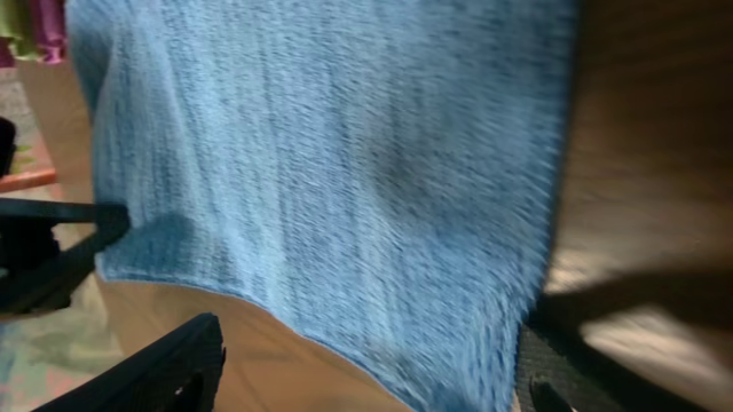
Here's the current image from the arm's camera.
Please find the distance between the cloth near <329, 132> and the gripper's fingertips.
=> 0.065 meters
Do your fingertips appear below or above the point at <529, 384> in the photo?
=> above
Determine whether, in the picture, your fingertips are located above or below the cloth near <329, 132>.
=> below
